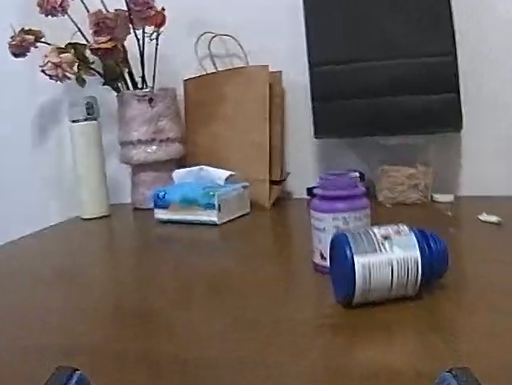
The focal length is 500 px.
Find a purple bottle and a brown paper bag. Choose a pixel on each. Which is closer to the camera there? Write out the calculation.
Purple bottle: at (341, 206), depth ≈ 49.4 cm
Brown paper bag: at (232, 107), depth ≈ 92.4 cm
Depths: 49.4 < 92.4
Closer: purple bottle
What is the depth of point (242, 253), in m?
0.625
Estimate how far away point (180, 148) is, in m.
0.981
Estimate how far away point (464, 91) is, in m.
0.860
